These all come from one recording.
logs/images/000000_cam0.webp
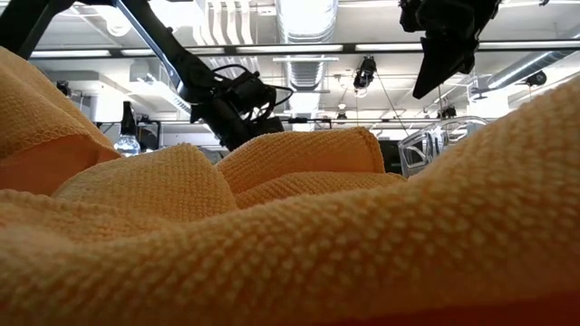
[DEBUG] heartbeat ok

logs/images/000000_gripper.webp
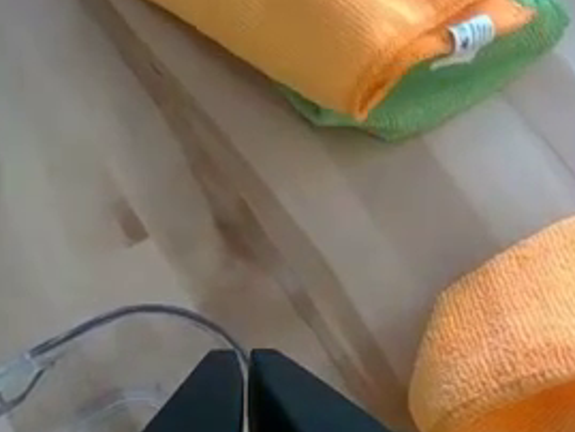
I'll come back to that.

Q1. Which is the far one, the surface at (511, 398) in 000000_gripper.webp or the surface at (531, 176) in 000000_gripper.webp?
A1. surface at (531, 176) in 000000_gripper.webp

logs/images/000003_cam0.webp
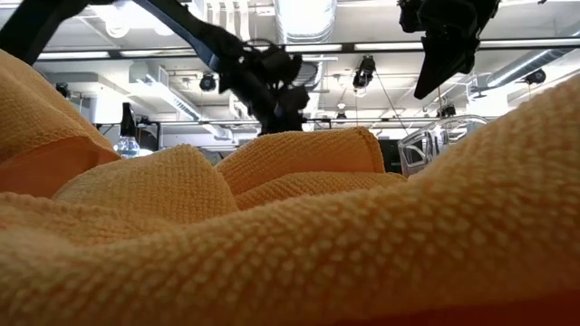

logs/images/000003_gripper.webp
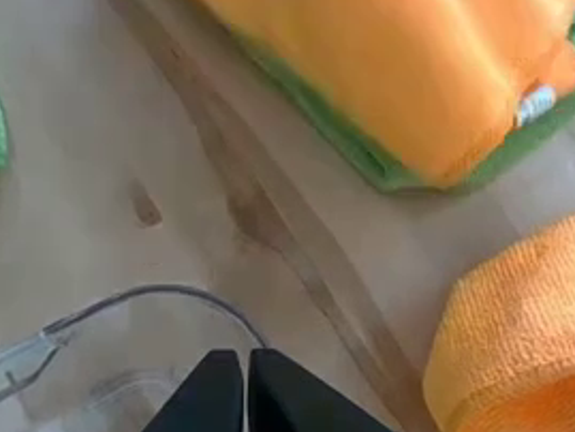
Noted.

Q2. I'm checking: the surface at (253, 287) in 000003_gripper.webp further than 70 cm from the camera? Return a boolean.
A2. false

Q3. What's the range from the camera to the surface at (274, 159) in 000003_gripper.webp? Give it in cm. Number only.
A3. 31.1

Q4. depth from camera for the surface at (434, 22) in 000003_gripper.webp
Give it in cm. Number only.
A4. 28.0

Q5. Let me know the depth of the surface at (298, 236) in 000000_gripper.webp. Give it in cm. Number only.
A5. 30.8

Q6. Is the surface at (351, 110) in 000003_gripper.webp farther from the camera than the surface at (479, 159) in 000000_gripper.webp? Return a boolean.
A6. false

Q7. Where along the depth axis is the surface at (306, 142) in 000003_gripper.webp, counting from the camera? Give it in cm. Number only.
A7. 31.7

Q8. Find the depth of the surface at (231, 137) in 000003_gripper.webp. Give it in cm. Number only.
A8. 31.0

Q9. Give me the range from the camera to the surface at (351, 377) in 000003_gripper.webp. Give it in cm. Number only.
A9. 28.8

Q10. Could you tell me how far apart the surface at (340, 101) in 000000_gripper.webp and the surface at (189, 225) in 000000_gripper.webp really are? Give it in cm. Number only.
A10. 8.1

